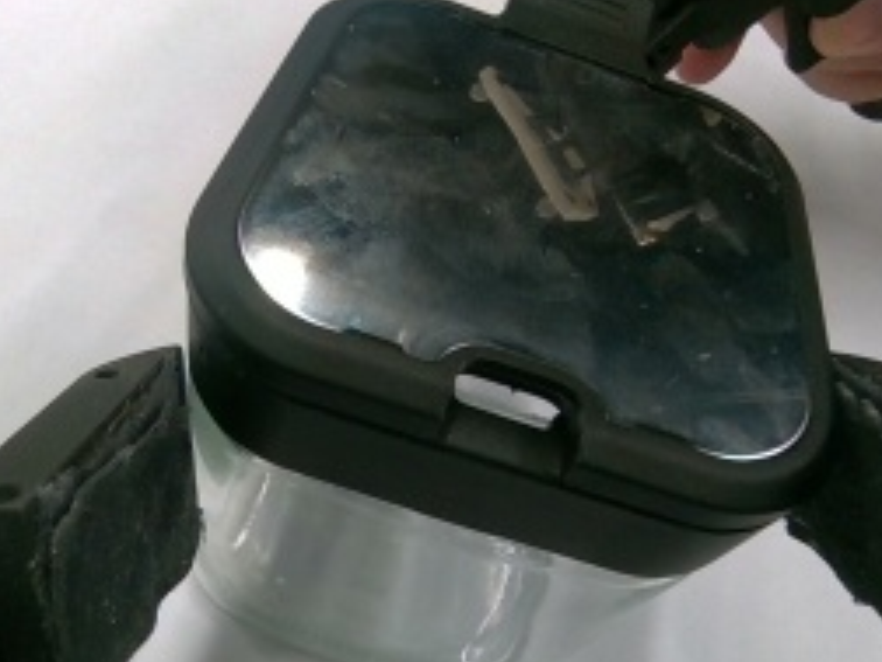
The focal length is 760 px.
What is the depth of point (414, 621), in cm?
14.3
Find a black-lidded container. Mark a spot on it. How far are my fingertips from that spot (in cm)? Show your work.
Where the fingertips would meet: at (484, 392), depth ≈ 11.2 cm
Black-lidded container: at (512, 352), depth ≈ 8.0 cm
Forward = object depth - fingertip depth = 8.0 - 11.2 = -3.2 cm
Right of the fingertips ≈ 0.0 cm
Down from the fingertips ≈ -0.5 cm
Distance = √(forward² + right² + down²) = √((-3.2)² + 0.0² + (-0.5)²) = 3.2 cm
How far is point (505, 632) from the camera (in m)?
0.145
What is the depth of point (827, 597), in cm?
17.2
